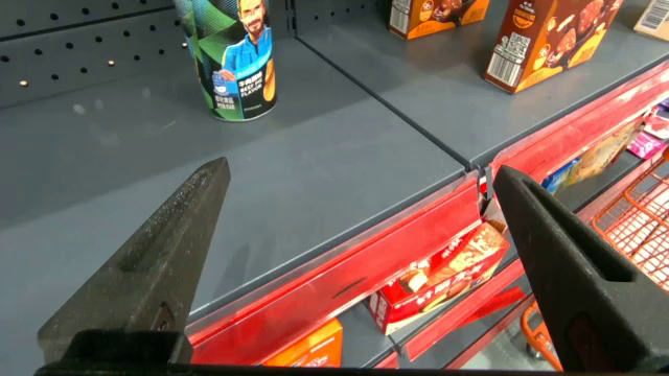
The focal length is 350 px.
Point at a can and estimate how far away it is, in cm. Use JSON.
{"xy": [231, 40], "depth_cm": 25.3}
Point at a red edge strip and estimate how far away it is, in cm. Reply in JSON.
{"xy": [456, 314], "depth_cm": 63.1}
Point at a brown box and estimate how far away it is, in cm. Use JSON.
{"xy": [421, 17], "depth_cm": 40.6}
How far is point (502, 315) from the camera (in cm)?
100.2
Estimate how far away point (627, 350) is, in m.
0.068
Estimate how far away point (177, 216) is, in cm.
9.7
